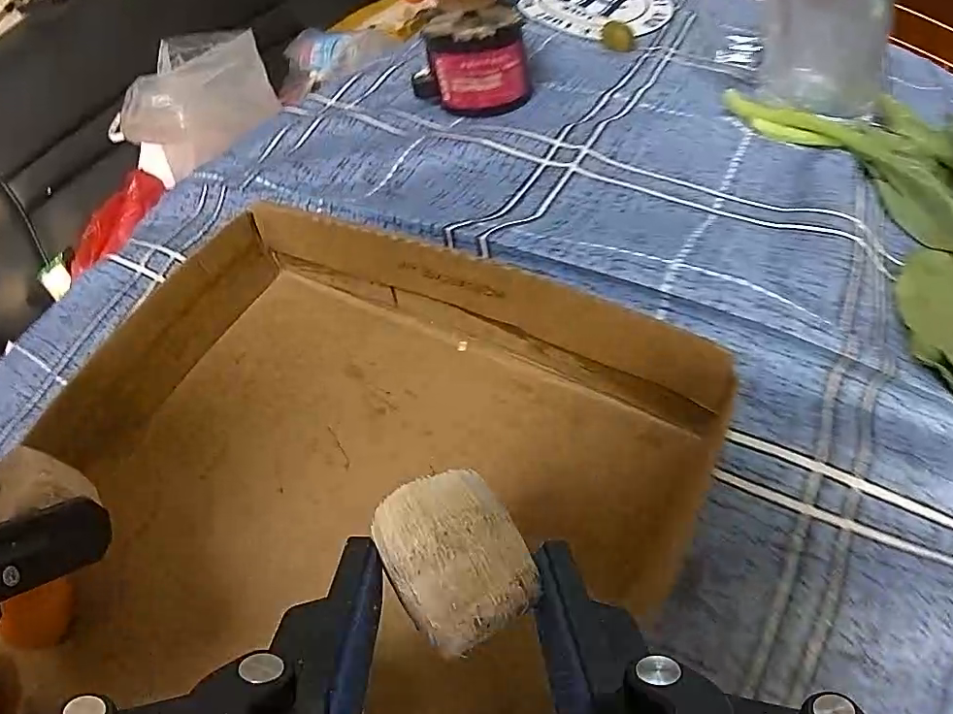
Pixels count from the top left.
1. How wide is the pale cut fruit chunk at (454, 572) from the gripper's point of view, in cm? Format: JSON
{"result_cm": 2.6}
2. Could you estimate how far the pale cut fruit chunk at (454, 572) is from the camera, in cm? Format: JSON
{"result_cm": 10.3}
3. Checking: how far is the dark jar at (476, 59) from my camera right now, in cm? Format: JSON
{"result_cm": 28.7}
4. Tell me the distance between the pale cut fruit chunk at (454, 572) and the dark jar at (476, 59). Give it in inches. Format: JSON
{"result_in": 11.2}
